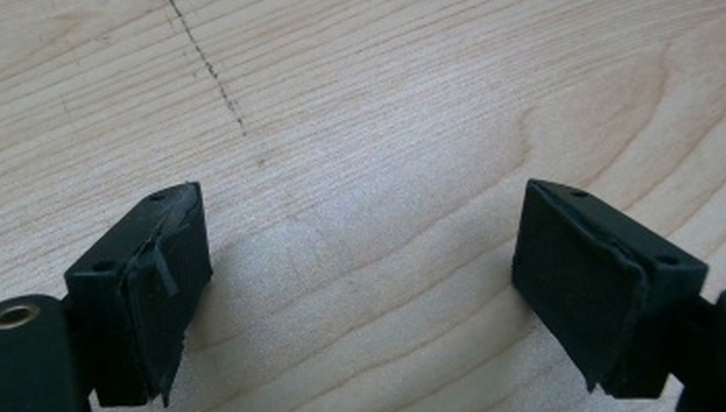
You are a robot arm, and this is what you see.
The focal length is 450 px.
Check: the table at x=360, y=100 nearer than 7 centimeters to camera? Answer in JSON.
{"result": false}
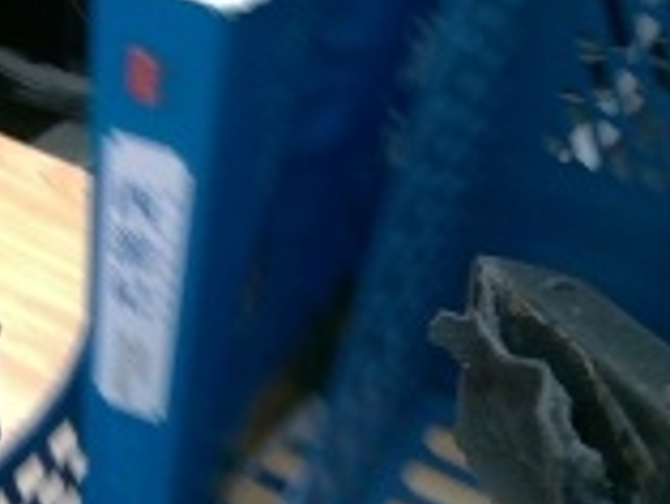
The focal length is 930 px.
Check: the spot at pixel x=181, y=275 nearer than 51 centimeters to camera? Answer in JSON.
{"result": true}
